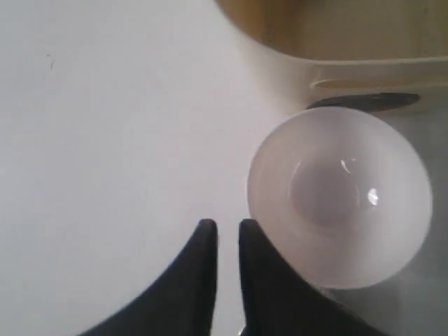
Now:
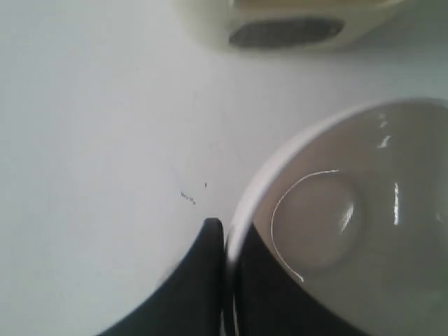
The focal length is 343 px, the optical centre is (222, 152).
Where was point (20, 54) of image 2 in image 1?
[126, 117]
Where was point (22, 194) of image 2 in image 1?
[118, 240]
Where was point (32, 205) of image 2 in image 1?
[126, 251]
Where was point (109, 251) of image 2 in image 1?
hidden
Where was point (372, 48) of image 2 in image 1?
out of view
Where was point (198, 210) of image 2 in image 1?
hidden
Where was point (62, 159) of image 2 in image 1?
[154, 210]
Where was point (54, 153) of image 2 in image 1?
[148, 204]
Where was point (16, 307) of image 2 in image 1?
out of view
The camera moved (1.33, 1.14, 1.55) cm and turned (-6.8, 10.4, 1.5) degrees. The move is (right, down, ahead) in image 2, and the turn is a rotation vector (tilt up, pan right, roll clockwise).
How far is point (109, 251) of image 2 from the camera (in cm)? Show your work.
Same point in image 1: hidden, so can't triangulate
Estimated depth ≈ 26.3 cm
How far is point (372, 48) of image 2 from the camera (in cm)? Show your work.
Same point in image 1: out of view, so can't triangulate
Estimated depth ≈ 27.3 cm
